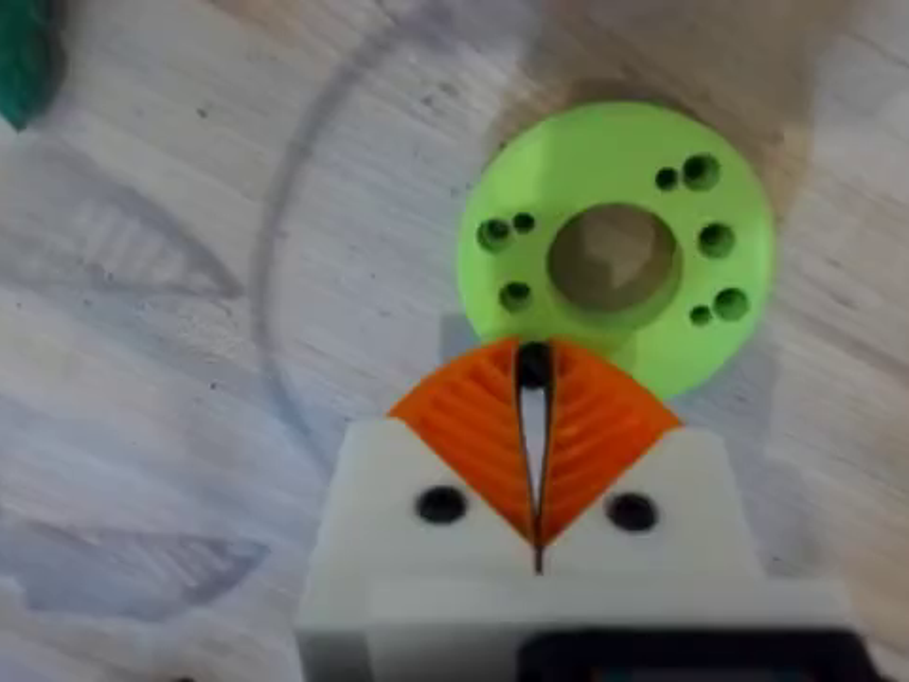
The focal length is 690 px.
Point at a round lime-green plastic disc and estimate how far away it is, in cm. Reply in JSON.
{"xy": [610, 161], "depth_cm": 18.2}
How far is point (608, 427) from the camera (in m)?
0.165
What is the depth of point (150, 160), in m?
0.208
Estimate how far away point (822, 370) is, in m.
0.221
